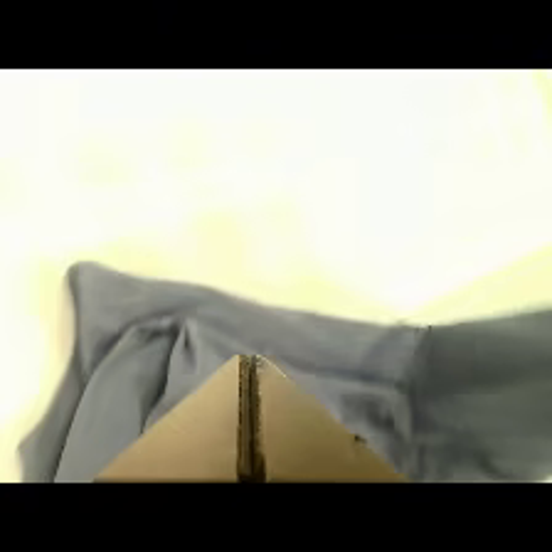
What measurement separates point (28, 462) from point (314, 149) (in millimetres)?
370

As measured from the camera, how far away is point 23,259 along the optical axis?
1.373 ft

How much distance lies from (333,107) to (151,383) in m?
0.334

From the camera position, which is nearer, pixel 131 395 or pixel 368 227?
pixel 131 395

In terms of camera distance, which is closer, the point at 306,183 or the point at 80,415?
the point at 80,415

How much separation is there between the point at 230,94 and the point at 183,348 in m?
0.233

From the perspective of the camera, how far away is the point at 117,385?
422 mm

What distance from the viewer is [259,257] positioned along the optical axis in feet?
1.733

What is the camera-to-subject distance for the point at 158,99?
0.486 m

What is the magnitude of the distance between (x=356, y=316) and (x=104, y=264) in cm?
25.4

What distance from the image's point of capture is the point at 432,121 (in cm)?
67.3

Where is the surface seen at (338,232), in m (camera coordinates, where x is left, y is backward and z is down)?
(-0.080, -0.581, -0.052)

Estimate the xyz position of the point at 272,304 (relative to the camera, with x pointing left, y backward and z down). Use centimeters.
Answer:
(-1.3, -52.7, 1.7)

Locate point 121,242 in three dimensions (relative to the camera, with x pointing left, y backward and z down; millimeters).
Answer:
(105, -459, -33)

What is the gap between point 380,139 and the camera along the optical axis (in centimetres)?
62.4

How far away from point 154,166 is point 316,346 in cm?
20.3

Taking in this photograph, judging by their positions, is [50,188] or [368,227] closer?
[50,188]

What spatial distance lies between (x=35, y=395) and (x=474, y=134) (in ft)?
1.885

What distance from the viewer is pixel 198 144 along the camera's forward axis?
500mm

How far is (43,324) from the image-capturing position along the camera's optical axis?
423 mm

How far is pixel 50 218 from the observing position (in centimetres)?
43.1
